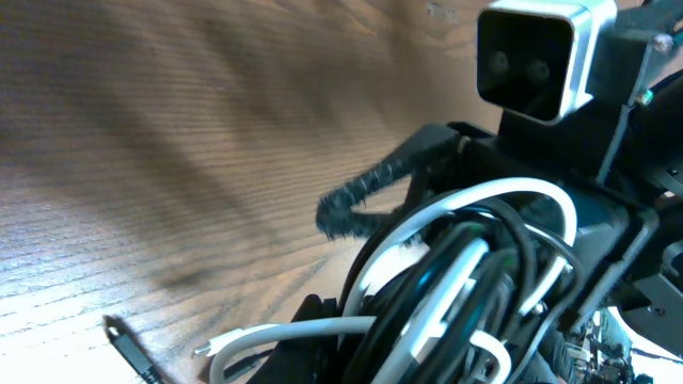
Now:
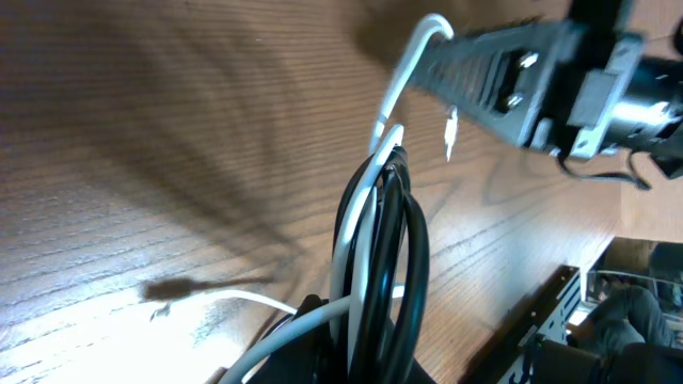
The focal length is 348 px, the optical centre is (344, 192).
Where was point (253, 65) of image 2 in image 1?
[213, 112]
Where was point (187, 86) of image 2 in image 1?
[143, 131]
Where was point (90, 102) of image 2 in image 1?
[34, 143]
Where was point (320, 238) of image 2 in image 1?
[264, 282]
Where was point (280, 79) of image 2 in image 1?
[238, 127]
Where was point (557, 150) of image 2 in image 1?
moved
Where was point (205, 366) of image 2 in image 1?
out of view
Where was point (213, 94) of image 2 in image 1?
[170, 139]
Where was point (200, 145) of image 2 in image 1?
[150, 189]
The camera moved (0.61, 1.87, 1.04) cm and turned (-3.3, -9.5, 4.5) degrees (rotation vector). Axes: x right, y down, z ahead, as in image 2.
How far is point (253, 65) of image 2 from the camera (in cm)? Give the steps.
Match in image 1: (213, 112)
Lens distortion: small
With the camera's turn undone = (213, 112) rotated by (3.3, 9.5, -4.5) degrees = (268, 103)
Shift in y = 103 - 65 = 38 px
Pixels from centre = 103 - 192 = -89 px
Depth = (focal length · move down - pixels from centre · move ahead) / shift = (348 · 1.87 - (-89) · 1.04) / 38 = (650.76 - (-92.56)) / 38 = 743.32 / 38 = 19.6 cm
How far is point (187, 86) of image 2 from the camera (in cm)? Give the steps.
Match in image 1: (143, 131)
Lens distortion: small
With the camera's turn undone = (143, 131) rotated by (3.3, 9.5, -4.5) degrees = (208, 128)
Shift in y = 128 - 86 = 42 px
Pixels from centre = 128 - 192 = -64 px
Depth = (focal length · move down - pixels from centre · move ahead) / shift = (348 · 1.87 - (-64) · 1.04) / 42 = (650.76 - (-66.56)) / 42 = 717.32 / 42 = 17.1 cm
